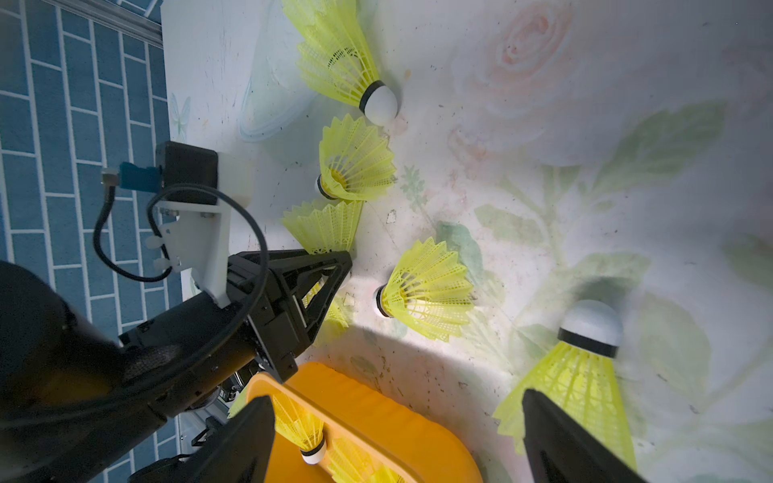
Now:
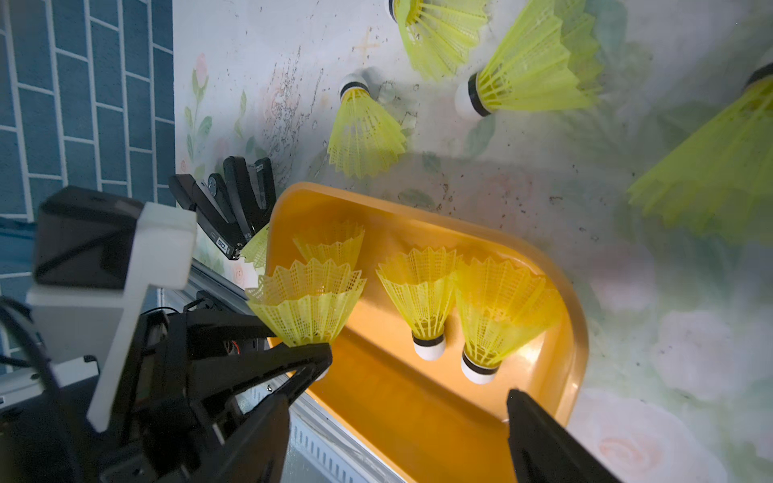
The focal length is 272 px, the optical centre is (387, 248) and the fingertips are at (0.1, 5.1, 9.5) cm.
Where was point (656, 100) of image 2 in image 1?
[513, 318]
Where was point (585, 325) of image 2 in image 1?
out of view
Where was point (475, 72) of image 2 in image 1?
[388, 273]
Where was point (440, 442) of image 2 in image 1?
out of view
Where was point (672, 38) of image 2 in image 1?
[513, 273]
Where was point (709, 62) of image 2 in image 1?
[540, 296]
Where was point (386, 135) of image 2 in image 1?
[335, 308]
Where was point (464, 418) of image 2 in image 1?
out of view
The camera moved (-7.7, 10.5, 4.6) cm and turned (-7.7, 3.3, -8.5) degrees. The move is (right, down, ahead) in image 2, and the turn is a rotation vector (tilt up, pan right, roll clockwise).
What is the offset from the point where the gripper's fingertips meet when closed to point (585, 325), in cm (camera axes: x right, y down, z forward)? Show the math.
Match in image 1: out of view, so can't triangulate
Depth by eye ≈ 12.1 cm
Right of the camera ≈ 8.8 cm
Down from the camera ≈ 3.2 cm
From the fingertips = (right, down, depth) - fingertips = (8.8, 3.2, 12.1) - (0.1, 5.1, 9.5) = (8.7, -1.9, 2.6) cm
Would the fingertips close on that exact spot? no
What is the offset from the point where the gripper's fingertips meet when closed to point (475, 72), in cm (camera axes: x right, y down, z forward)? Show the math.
Match in image 1: (388, 273)
Lens distortion: small, but non-square pixels can throw off triangulation
Depth by eye ≈ 17.4 cm
Right of the camera ≈ 5.6 cm
Down from the camera ≈ -10.5 cm
From the fingertips = (right, down, depth) - fingertips = (5.6, -10.5, 17.4) - (0.1, 5.1, 9.5) = (5.5, -15.6, 7.9) cm
Would the fingertips close on that exact spot? no
